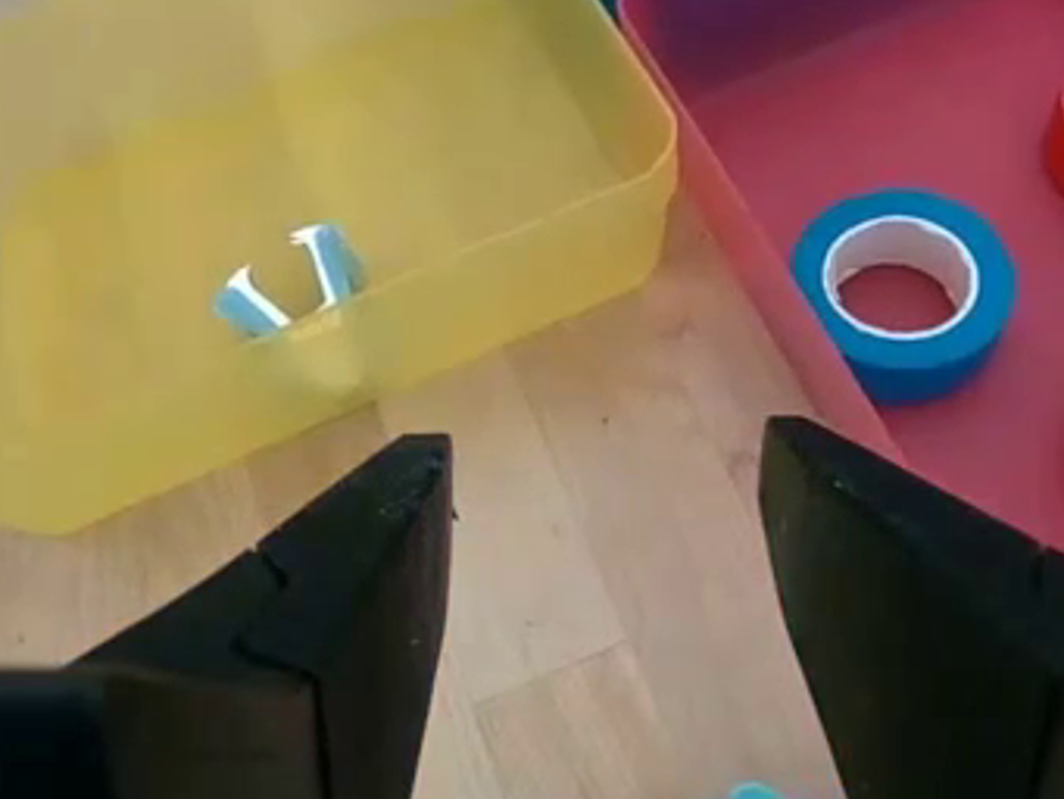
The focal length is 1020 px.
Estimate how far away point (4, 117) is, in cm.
39.9
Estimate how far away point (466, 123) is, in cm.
38.9
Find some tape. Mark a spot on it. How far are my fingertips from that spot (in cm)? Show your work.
Where the fingertips would meet: pixel (604, 463), depth ≈ 10.9 cm
Tape: pixel (893, 229), depth ≈ 30.4 cm
Forward = object depth - fingertip depth = 30.4 - 10.9 = 19.5 cm
Right of the fingertips ≈ 10.6 cm
Down from the fingertips ≈ -3.7 cm
Total distance = √(forward² + right² + down²) = √(19.5² + 10.6² + (-3.7)²) = 22.5 cm
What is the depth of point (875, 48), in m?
0.366
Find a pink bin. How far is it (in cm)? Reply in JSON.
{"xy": [865, 32], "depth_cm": 36.8}
